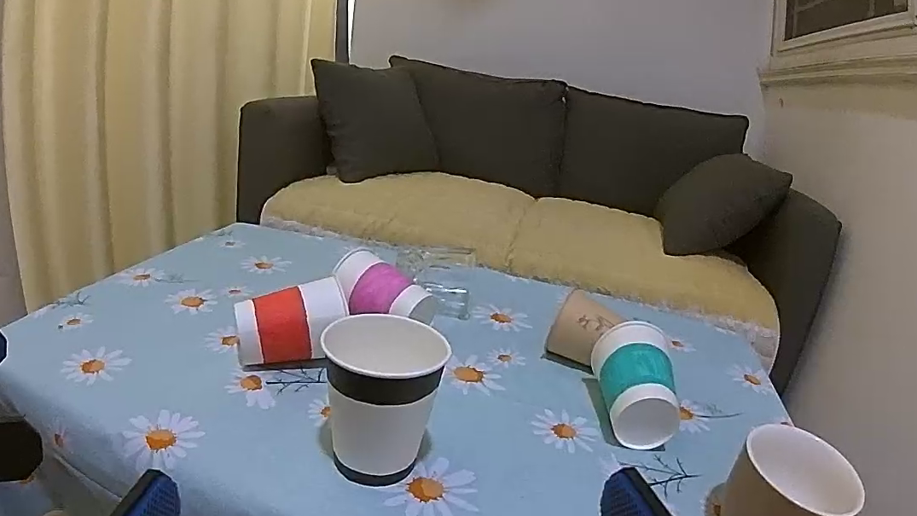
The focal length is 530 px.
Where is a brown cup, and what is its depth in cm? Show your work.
Location: (583, 325)
Opposite edges: (561, 360), (599, 303)
Size in the image = sqrt((599 - 561)**2 + (360 - 303)**2) = 69 px
Physical size ~ 6.5 cm
Depth = focal length * physical size / size in the image = 530 * 6.5 / 69 = 49.9 cm
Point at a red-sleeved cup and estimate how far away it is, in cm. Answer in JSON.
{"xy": [291, 325], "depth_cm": 41.9}
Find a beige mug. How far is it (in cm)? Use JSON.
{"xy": [790, 501], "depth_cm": 22.0}
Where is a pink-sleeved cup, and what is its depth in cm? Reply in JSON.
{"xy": [385, 288], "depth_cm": 48.3}
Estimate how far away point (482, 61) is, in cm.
149.5
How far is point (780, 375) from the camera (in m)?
0.854
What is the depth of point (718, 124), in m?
1.127
